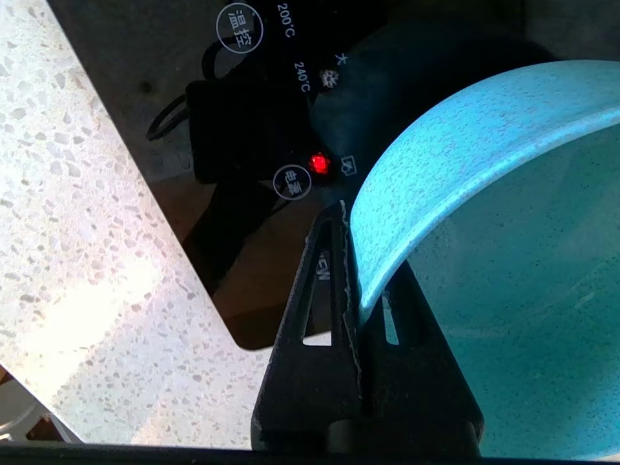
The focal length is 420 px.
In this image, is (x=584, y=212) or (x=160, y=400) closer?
(x=584, y=212)

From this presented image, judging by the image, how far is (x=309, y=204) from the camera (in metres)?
0.144

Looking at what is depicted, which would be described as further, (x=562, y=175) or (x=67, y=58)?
(x=562, y=175)

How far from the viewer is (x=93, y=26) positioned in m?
0.110

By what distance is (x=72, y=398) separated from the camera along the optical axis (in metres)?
0.195

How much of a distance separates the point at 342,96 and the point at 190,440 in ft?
0.637

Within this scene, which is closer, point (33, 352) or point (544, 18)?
point (544, 18)

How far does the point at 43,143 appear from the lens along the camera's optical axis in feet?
0.428

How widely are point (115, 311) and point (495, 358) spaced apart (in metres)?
0.154

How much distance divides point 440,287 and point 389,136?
0.215 ft

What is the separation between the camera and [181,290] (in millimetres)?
167

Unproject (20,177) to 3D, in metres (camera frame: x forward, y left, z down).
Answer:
(0.135, 0.095, -0.018)

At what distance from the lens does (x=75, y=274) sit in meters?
0.158

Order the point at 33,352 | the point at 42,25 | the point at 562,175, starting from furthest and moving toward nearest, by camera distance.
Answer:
the point at 33,352
the point at 562,175
the point at 42,25

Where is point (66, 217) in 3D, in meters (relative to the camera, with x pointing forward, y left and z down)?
(0.145, 0.085, -0.005)

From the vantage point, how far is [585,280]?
0.160 meters

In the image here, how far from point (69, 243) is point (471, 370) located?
159mm

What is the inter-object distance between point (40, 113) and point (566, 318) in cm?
19.8

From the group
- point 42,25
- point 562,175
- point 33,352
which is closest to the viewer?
point 42,25

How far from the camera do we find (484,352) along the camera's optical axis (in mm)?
168

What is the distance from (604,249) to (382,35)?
0.114 metres

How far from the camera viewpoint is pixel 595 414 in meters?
0.146

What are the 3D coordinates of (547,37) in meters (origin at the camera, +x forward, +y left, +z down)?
(0.124, -0.070, -0.057)
